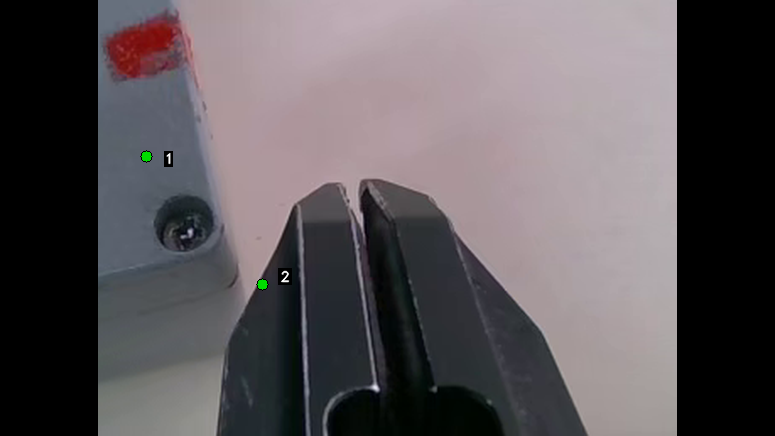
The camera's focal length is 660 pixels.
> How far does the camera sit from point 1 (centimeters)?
About 9 cm from the camera.
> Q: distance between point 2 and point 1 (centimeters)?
That's roughly 3 cm.
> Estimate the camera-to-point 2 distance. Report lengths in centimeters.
Close to 7 cm.
